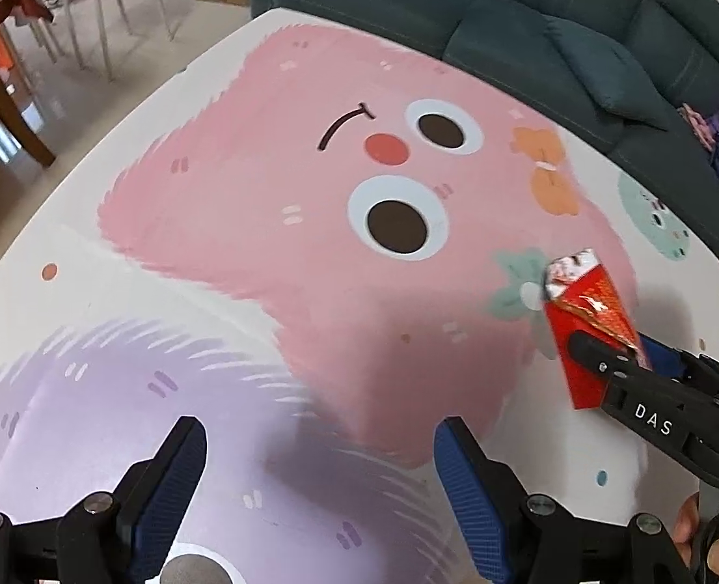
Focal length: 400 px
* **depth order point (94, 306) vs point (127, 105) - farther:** point (127, 105)
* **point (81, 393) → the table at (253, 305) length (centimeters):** 11.2
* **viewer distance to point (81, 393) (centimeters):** 17.7
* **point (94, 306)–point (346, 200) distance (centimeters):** 17.1
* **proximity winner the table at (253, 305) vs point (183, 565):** point (183, 565)
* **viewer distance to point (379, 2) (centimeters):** 96.7
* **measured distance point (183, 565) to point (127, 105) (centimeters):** 144.4
